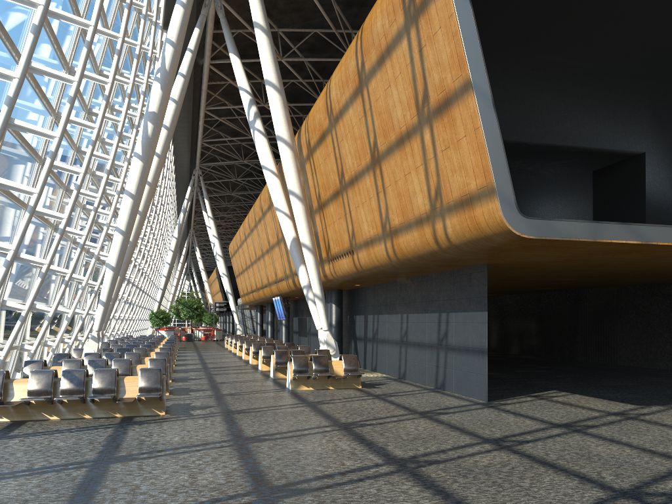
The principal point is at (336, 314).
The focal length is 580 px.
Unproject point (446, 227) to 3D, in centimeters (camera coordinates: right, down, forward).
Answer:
(200, -158, 1044)

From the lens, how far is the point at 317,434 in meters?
9.03

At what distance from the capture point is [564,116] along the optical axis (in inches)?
623

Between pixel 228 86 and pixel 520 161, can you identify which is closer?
pixel 520 161

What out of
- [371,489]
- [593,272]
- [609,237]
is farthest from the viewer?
[593,272]

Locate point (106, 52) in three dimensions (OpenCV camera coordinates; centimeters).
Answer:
(-656, -749, 1655)

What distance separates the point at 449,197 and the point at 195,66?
74.2 ft

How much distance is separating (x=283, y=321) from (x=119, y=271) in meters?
17.4

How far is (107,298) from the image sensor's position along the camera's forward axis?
58.4 ft

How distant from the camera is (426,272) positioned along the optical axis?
14.9 m

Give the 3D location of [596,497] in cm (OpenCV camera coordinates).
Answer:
(262, 184, 582)

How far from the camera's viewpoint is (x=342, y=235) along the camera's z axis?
1653 centimetres

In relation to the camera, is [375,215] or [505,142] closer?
[375,215]

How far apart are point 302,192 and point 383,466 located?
1294 cm

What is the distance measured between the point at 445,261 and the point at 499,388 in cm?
461

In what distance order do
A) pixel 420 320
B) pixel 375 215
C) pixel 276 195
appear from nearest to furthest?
pixel 375 215 < pixel 420 320 < pixel 276 195

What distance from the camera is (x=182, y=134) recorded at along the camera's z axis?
3821 cm

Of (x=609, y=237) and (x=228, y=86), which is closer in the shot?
(x=609, y=237)

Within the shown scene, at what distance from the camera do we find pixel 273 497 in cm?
584

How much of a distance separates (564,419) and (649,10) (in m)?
9.09

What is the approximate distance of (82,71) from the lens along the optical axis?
1084 cm

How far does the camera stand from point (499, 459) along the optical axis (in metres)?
7.41

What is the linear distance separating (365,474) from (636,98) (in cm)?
1503
